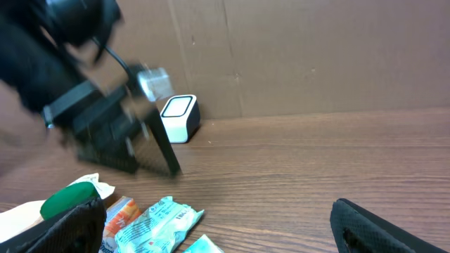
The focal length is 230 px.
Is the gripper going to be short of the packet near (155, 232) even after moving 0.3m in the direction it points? no
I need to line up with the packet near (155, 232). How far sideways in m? 0.091m to the left
